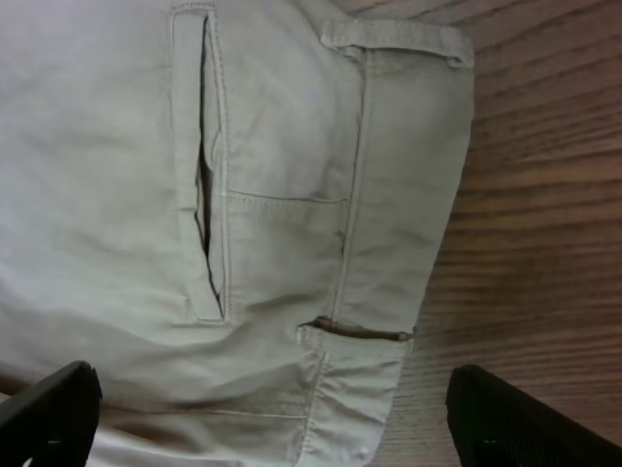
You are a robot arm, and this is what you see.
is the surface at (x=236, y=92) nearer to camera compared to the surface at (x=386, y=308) yes
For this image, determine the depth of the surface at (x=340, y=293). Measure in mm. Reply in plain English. The distance from the camera to the surface at (x=340, y=293) is 206 mm.
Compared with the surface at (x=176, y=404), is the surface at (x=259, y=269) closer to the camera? yes
